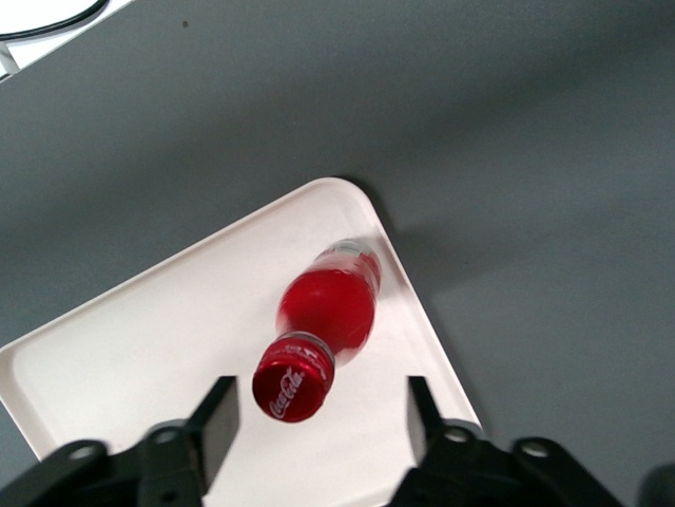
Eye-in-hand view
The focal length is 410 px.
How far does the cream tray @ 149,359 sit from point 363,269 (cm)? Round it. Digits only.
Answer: 22
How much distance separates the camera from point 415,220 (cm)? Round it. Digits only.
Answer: 30
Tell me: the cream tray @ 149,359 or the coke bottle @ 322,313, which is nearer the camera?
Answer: coke bottle
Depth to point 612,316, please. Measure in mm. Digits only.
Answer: 300
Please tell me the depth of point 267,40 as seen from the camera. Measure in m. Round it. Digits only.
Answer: 0.29
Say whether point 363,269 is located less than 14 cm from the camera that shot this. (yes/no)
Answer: No.
